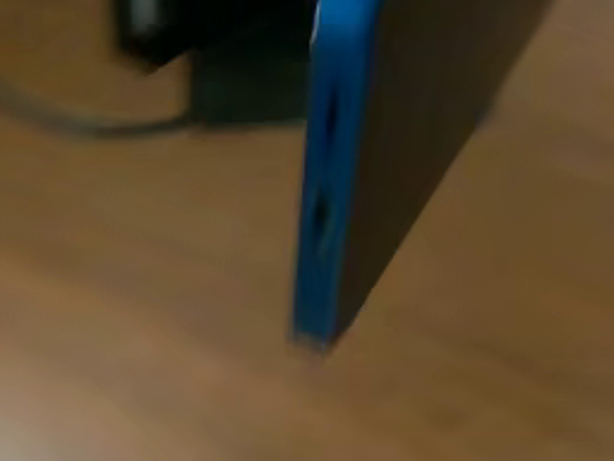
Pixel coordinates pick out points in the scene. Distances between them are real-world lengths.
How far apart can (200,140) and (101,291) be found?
0.105 meters

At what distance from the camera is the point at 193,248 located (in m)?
0.433

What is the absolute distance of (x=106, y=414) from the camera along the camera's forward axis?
41.1 cm

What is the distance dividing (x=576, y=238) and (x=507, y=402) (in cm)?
8.3

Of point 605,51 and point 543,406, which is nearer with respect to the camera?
point 543,406

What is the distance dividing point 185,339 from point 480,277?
15.6 centimetres

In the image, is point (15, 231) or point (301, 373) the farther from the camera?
point (15, 231)

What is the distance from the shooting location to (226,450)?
0.384 metres

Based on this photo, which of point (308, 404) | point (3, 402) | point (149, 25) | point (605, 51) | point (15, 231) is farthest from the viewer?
point (15, 231)

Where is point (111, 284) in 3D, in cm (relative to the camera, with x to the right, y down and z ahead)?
(-11.3, 3.1, 44.0)

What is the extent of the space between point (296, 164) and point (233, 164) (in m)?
0.037

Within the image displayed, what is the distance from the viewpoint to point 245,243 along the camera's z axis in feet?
1.394

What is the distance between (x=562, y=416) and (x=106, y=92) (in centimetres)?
32.6

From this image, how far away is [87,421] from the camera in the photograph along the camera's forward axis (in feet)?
1.353

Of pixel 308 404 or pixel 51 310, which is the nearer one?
pixel 308 404

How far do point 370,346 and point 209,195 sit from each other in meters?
0.129

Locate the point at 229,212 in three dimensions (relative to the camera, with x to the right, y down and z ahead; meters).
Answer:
(-0.044, -0.009, 0.435)

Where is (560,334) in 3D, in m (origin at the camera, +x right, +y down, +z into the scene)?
(0.114, 0.048, 0.361)

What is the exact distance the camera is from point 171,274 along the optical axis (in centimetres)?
43.1

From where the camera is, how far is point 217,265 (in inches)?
16.72

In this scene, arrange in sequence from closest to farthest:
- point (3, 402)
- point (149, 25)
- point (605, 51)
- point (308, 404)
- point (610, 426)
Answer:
point (149, 25) < point (610, 426) < point (308, 404) < point (605, 51) < point (3, 402)

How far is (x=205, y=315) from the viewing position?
0.415 meters

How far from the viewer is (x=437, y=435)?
359 mm
